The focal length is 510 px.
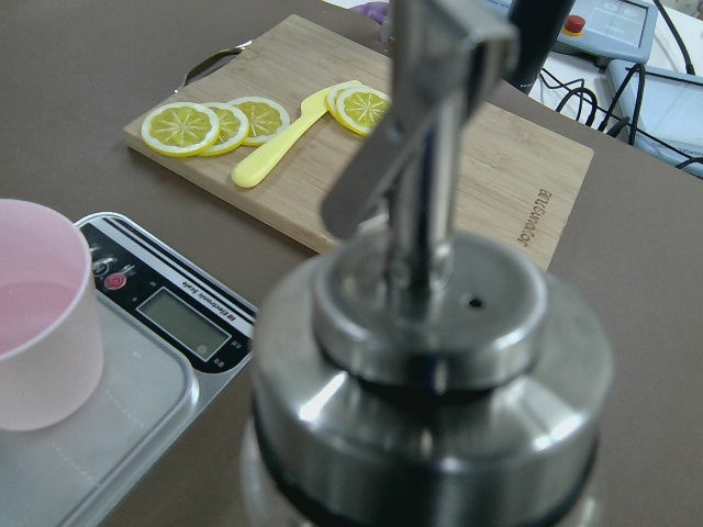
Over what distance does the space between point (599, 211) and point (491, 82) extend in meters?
0.391

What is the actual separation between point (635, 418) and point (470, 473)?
0.912ft

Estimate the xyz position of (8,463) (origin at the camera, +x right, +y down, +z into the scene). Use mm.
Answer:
(-152, 89, 222)

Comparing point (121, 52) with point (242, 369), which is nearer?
point (242, 369)

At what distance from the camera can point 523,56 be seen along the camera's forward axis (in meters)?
0.654

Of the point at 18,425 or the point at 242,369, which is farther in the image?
the point at 242,369

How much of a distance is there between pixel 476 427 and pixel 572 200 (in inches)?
14.01

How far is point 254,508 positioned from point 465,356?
0.117m

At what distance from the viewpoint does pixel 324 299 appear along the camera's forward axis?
120 millimetres

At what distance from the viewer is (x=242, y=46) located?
0.486 meters

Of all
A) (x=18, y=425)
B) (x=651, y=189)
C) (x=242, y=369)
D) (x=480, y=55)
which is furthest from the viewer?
(x=651, y=189)

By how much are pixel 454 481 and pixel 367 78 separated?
0.426m

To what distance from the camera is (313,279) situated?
0.130 m

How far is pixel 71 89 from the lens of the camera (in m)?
0.430

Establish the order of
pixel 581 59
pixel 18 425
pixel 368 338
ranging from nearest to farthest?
pixel 368 338
pixel 18 425
pixel 581 59

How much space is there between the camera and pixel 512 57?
0.308 ft

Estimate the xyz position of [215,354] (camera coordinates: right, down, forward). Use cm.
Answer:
(-7.7, 5.2, 28.6)

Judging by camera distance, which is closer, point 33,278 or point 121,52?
point 33,278

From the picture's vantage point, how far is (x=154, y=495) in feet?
0.846

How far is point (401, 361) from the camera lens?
0.106 metres

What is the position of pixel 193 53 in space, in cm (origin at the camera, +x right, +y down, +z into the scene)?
(-15.1, -19.9, 48.4)

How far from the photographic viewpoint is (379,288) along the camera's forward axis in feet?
0.398

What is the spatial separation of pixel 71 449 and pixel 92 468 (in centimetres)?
1.3
